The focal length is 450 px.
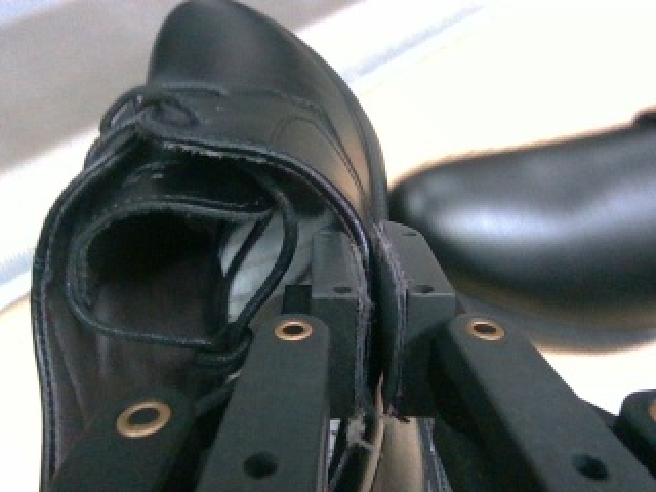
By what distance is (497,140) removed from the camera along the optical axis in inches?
11.22

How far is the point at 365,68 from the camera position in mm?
310

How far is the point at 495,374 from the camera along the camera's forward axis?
0.212 feet

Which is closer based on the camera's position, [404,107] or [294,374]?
[294,374]

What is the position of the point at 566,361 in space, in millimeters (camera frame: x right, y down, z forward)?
(112, 54, 209)

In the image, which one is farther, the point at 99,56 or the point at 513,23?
the point at 513,23

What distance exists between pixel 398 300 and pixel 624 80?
1.110ft

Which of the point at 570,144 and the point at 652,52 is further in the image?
the point at 652,52

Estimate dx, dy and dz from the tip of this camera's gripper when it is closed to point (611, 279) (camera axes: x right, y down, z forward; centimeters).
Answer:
(11.0, 1.2, 7.4)

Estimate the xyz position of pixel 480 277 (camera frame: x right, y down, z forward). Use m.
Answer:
(0.065, 0.013, 0.189)

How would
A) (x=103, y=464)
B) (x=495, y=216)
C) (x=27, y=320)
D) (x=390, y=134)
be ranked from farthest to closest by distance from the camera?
(x=390, y=134), (x=27, y=320), (x=495, y=216), (x=103, y=464)

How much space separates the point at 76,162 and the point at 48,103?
5.8 cm

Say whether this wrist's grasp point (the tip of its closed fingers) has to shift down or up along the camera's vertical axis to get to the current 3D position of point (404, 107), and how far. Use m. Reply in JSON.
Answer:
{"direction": "up", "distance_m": 0.094}

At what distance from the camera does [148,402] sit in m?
0.062

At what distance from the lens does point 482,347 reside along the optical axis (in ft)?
0.234

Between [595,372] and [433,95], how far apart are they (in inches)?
7.68

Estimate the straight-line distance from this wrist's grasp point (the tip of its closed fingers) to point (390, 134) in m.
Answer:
0.188

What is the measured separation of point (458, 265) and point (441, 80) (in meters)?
0.176

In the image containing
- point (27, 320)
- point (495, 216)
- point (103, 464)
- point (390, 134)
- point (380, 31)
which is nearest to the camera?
point (103, 464)

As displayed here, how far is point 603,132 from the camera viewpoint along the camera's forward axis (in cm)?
19.7

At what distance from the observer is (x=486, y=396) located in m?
0.061

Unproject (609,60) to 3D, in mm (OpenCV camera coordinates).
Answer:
(211, -139, 334)

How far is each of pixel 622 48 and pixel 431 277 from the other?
0.363 metres

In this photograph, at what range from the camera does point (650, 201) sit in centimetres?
17.9

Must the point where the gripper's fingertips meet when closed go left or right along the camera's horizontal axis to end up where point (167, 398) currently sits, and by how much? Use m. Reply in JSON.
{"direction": "left", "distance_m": 0.031}

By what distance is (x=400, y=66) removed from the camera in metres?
0.310

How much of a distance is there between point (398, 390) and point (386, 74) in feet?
0.865
